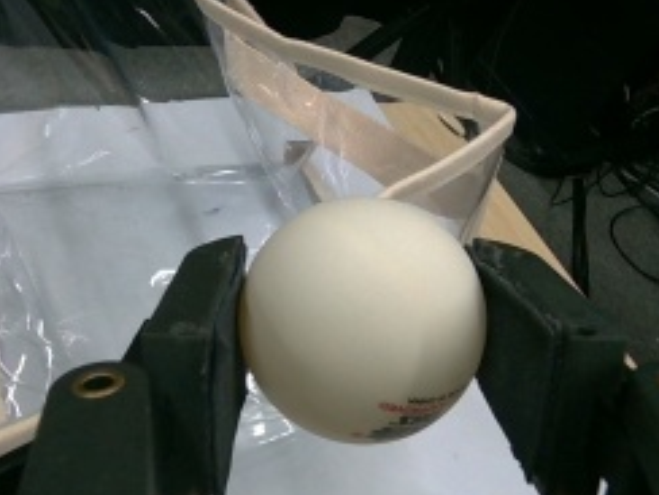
### Depth to the white ball, please. Give it in centimetres. Roughly is fine.
8

### Is the white ball's width under 8 cm?
Yes

